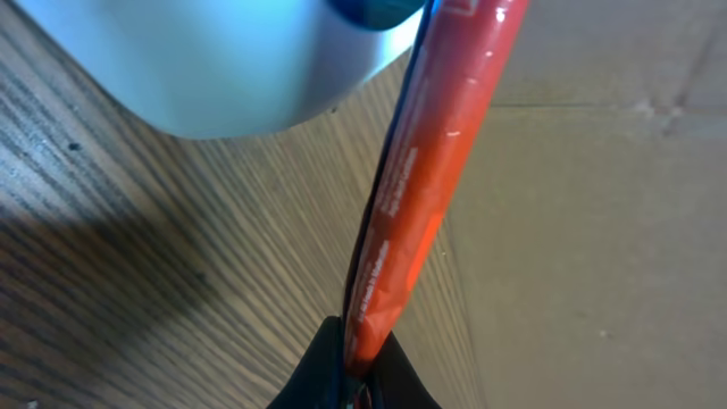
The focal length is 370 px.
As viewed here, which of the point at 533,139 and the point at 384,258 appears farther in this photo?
the point at 533,139

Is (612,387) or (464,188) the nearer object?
(464,188)

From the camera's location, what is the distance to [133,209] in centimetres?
10.4

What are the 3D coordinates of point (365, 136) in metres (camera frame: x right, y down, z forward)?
(0.002, -0.032, 0.179)

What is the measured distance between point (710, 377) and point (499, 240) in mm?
162

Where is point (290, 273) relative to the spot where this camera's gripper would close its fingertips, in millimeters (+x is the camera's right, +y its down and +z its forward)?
(-30, -5, 62)

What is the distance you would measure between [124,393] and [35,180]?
68 millimetres

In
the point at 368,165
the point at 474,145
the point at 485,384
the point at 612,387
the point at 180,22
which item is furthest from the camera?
the point at 485,384

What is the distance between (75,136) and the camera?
0.091 m

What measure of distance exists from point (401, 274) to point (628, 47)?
0.154m

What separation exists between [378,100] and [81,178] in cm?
12.8

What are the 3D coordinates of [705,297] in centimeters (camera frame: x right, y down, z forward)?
(19.6, 5.3, 20.7)

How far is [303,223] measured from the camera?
158 millimetres

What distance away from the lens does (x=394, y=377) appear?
0.206 feet

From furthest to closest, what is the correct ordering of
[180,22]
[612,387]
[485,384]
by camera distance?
[485,384] → [612,387] → [180,22]

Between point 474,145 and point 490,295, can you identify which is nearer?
point 474,145

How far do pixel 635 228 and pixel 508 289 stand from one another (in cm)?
11.8

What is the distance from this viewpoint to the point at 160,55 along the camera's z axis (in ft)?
0.234

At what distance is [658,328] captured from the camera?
0.242 m

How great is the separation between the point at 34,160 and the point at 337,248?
11.8 cm

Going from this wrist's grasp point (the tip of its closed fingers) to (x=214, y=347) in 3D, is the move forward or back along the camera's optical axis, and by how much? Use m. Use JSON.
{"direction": "forward", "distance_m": 0.039}

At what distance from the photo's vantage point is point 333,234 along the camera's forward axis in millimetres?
174

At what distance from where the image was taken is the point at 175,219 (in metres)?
0.114

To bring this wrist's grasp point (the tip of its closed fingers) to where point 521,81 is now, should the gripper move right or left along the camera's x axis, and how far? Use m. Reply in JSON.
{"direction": "right", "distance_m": 0.081}

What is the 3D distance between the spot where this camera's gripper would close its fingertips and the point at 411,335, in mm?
174

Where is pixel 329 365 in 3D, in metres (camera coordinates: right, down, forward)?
(-0.006, 0.030, 0.068)

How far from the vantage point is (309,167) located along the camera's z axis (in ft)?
0.508
